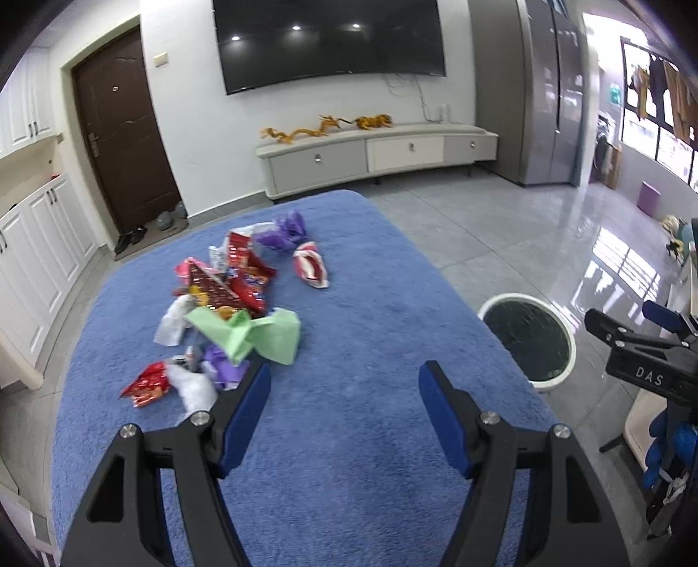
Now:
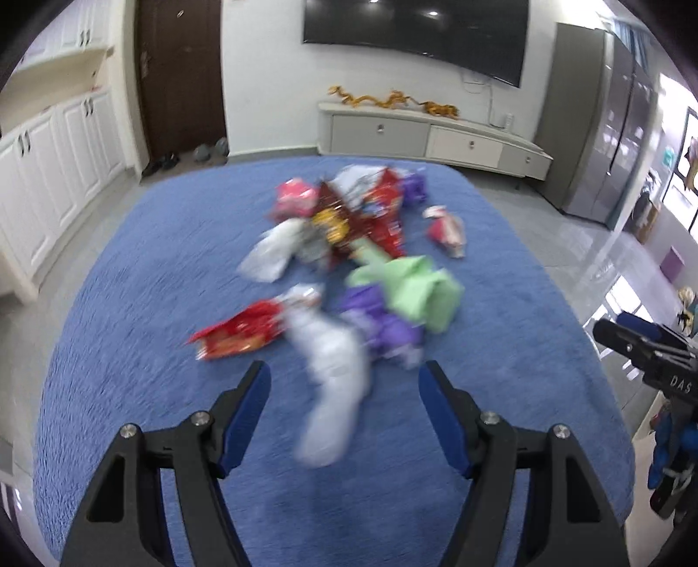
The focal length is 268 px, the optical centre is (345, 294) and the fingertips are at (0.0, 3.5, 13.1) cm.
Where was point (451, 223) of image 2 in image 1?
[307, 259]
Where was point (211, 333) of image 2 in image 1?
[130, 389]
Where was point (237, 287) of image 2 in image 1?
[157, 353]
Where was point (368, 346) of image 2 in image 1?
[214, 386]
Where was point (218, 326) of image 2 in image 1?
[132, 384]
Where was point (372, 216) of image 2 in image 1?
[231, 277]
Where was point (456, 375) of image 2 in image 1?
[299, 400]
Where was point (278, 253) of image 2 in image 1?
[177, 322]
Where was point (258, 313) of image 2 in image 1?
[153, 371]
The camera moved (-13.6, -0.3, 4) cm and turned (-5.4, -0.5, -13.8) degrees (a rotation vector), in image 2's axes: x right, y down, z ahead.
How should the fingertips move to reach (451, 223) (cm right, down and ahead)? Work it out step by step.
Match in image 1: (307, 259)
Lens distortion: too large to triangulate
Depth ≈ 26.0 cm
Right of the camera ≈ 11.1 cm
Down from the camera ≈ -7.5 cm
Offset = (right, down, depth) - fingertips = (11.1, -7.5, 26.0) - (0.0, 3.5, 13.1) = (11.1, -11.0, 12.9) cm
Between the fingers? no
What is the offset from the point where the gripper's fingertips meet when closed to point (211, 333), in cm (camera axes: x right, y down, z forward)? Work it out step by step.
Match in image 1: (130, 389)
Lens distortion: too large to triangulate
Depth ≈ 16.2 cm
Right of the camera ≈ -8.9 cm
Down from the camera ≈ 2.6 cm
Offset = (right, down, depth) - fingertips = (-8.9, 2.6, 16.2) - (0.0, 3.5, 13.1) = (-8.9, -0.9, 3.1) cm
Between the fingers? no
